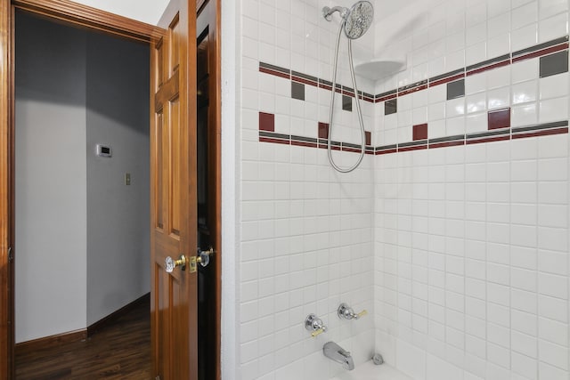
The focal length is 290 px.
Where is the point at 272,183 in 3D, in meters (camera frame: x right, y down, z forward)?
(-0.05, -0.03, 1.21)

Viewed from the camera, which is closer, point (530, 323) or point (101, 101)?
point (530, 323)

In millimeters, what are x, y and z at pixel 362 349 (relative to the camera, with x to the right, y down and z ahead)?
(408, 845, 1548)

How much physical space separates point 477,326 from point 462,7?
4.40ft

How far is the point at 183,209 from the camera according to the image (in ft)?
3.62

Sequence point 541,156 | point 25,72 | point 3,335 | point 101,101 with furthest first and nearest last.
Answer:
point 101,101, point 25,72, point 3,335, point 541,156

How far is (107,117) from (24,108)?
574mm

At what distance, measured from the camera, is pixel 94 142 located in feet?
7.95

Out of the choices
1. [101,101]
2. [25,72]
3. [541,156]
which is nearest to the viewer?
[541,156]

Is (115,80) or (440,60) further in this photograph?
(115,80)

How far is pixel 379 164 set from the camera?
1589mm

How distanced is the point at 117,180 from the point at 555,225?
3007 millimetres

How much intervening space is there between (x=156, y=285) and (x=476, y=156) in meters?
1.65

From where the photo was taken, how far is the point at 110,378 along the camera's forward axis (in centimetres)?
185

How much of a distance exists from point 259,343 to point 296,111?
3.22 feet

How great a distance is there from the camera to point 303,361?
1.30 meters

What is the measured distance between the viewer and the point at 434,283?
135 cm

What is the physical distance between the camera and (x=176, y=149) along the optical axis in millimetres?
1210

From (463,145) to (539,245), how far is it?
18.1 inches

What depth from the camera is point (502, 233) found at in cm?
113

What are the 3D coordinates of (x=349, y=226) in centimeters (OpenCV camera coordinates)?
(33, 19, 149)

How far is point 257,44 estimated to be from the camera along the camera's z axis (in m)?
1.17

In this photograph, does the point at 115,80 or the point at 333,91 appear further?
the point at 115,80
